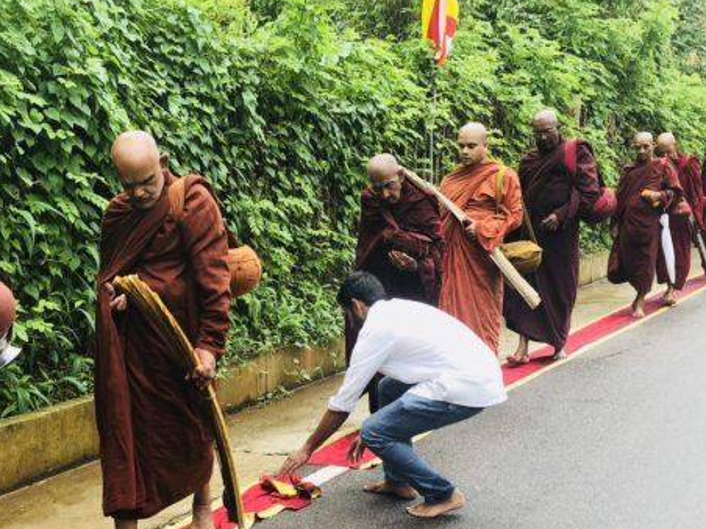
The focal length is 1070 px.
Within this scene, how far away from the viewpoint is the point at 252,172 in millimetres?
8073

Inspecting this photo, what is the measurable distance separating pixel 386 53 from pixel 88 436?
16.9ft

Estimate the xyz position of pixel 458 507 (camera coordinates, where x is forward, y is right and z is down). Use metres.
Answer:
(5.31, 0.52, 1.22)

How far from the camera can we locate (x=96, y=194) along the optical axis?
6.24 meters

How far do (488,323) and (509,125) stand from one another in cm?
553

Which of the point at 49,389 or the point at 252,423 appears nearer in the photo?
the point at 49,389

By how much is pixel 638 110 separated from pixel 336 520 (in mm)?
13390

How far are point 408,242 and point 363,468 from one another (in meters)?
1.43

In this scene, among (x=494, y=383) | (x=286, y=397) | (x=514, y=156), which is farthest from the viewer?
(x=514, y=156)

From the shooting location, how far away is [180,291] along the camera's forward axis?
4.56m

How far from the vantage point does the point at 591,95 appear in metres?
15.4

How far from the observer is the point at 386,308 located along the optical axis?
207 inches

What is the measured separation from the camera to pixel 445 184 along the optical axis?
330 inches

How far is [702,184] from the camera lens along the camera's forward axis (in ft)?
48.1

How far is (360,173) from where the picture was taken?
9.45 m

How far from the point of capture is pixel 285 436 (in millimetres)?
6945

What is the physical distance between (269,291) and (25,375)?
2635 mm

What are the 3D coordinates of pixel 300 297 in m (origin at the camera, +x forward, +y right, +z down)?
(8.65, -0.43, 0.27)

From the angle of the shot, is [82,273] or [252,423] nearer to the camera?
[82,273]

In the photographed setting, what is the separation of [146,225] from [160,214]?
0.26ft

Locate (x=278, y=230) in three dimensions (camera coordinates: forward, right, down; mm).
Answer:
(8219, -573, -260)

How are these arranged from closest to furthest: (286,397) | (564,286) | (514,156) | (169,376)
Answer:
(169,376) < (286,397) < (564,286) < (514,156)
